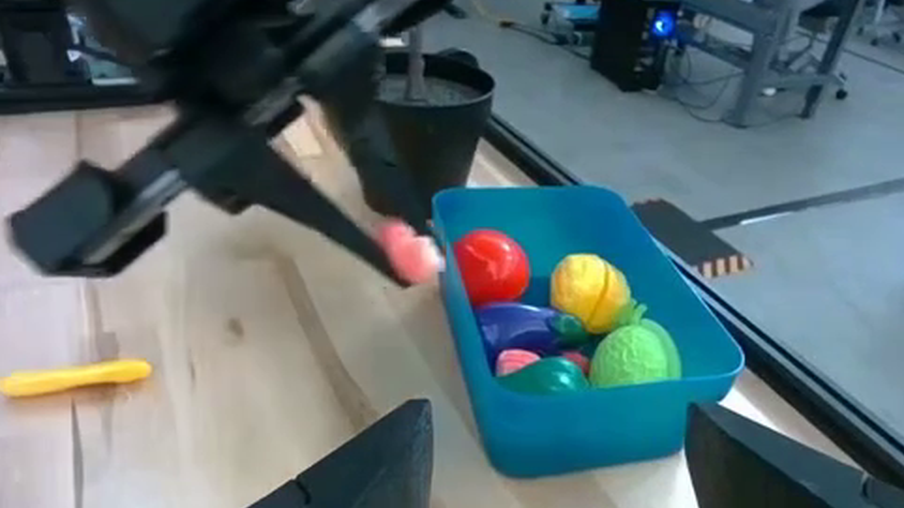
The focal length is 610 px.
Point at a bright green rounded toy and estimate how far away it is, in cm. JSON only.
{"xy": [636, 358], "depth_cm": 31.4}
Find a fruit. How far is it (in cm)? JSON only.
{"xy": [589, 287], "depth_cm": 36.7}
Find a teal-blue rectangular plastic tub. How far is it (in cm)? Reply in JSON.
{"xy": [548, 433], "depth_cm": 27.7}
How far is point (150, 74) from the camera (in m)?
0.198
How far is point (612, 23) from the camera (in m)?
3.323
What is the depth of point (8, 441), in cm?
28.1
